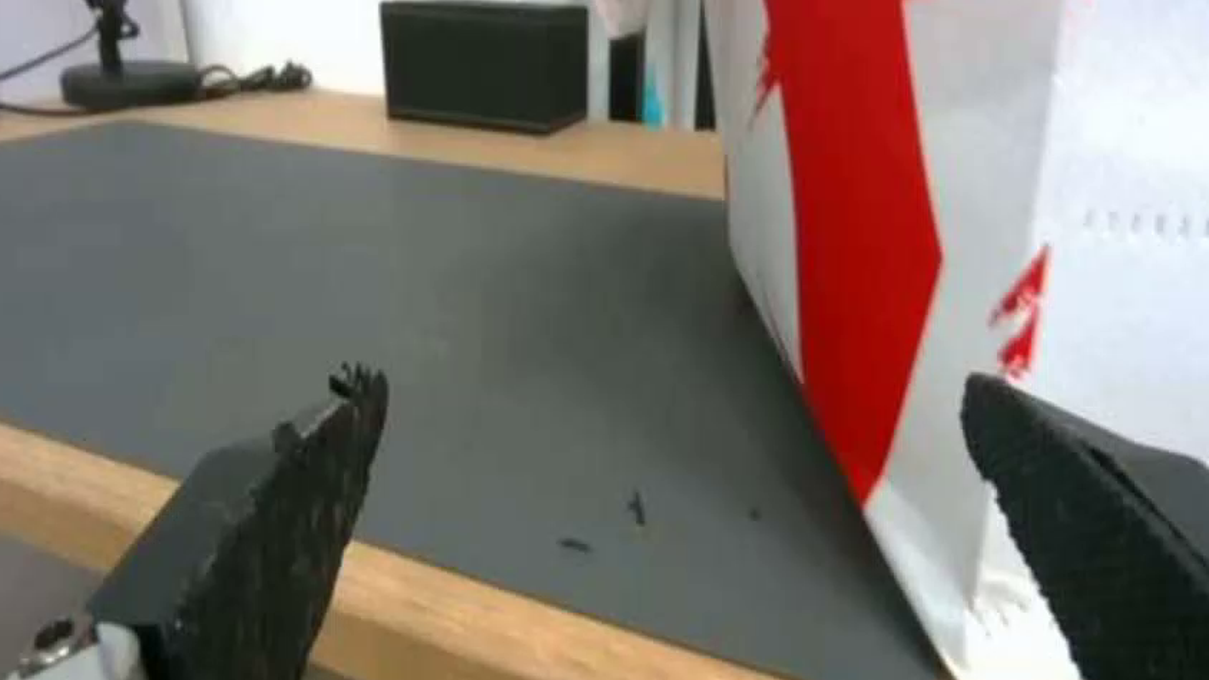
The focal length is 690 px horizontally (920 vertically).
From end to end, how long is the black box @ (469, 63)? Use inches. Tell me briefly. 8.9 inches or so.
